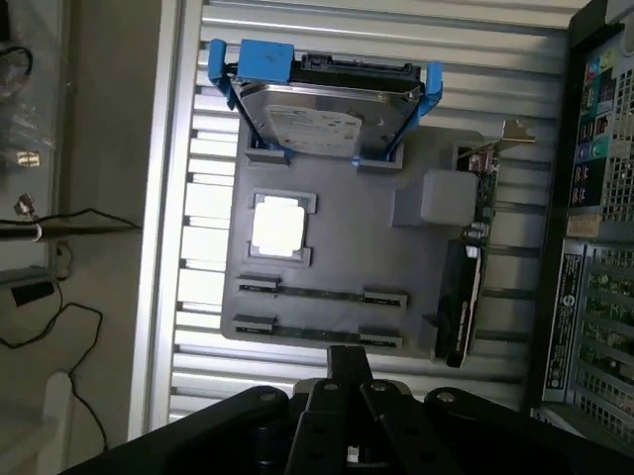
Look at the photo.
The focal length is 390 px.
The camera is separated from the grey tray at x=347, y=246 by 35 centimetres.
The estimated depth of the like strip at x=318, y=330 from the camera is 35 centimetres.
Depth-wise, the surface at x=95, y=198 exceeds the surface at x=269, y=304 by 84 centimetres.
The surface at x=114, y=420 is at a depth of 124 centimetres.
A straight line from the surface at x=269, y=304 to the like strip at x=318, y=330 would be 5 centimetres long.
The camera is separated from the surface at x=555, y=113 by 35 centimetres.
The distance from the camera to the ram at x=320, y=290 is 35 centimetres.
